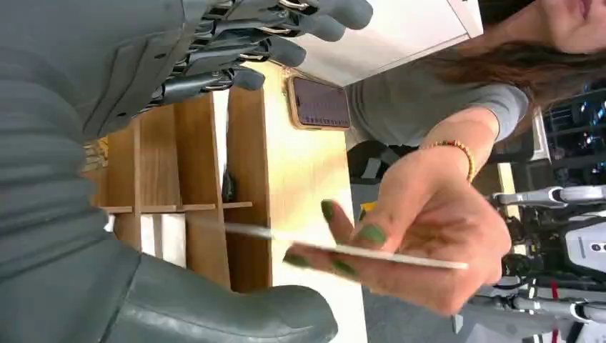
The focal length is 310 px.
From the camera's point of view, which is nearer: the spot at (x=321, y=239) or the spot at (x=256, y=239)? the spot at (x=256, y=239)
depth from camera for the spot at (x=344, y=330)
Roughly is fine. Say it as you would aloud. fifty-one centimetres
For this image, determine the depth of the spot at (x=276, y=219). Roughly is fine. Say it as you would aloud. forty-one centimetres
How far is the spot at (x=321, y=239) to the spot at (x=256, y=239)? Roughly is fine. Say it as you would aloud. twenty-seven centimetres
